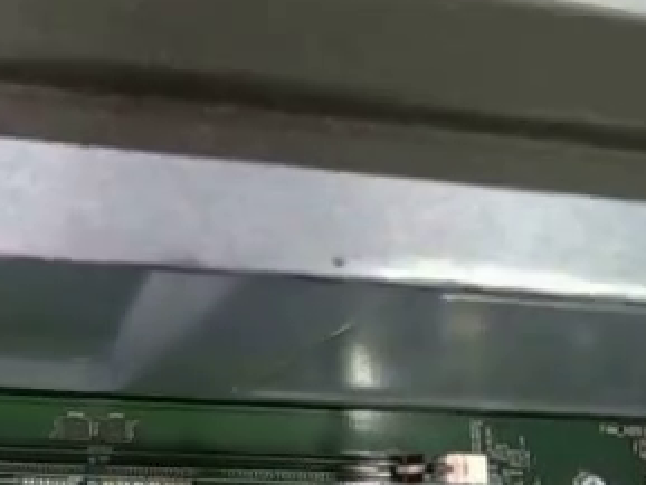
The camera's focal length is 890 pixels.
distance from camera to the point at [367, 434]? From where the picture was taken, the point at [367, 434] is about 19.7 centimeters away.
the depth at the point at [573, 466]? The distance between the lens and the point at [573, 466] is 22.2 centimeters.
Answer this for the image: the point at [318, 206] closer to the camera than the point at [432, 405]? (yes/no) Yes.
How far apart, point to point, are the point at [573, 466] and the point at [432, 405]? Measured in 3D, the distance from the point at [573, 466] to the point at [432, 405] is 4.3 centimeters.
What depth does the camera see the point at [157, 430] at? The point at [157, 430] is at a depth of 19.1 centimeters.
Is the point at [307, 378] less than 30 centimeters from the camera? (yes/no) Yes.
